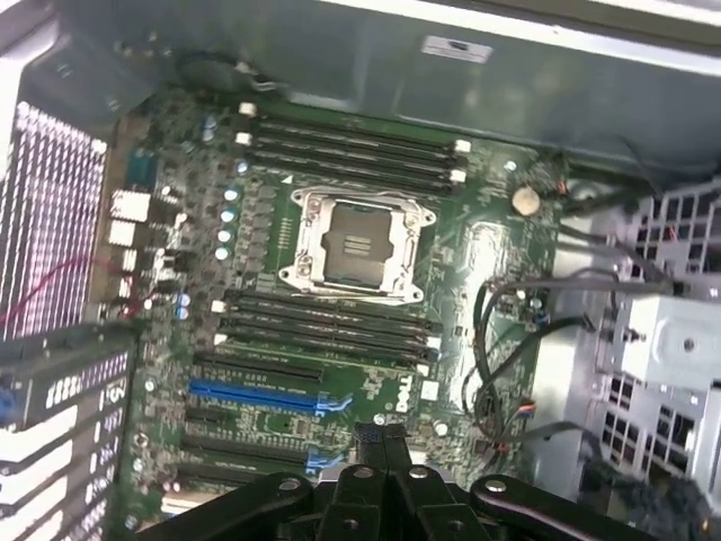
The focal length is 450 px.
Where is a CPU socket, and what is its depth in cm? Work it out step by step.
Location: (356, 248)
Edges: (299, 237), (416, 252)
Size in pixels = sqrt((416 - 299)^2 + (252 - 237)^2) = 118 px
Physical size ≈ 8.3 cm
Distance = focal length * physical size / size in pixels = 450 * 8.3 / 118 = 31.7 cm
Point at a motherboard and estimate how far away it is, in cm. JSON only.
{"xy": [313, 248], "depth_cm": 30.8}
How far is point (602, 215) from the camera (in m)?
0.340
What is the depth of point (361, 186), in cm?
31.4
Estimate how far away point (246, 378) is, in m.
0.315
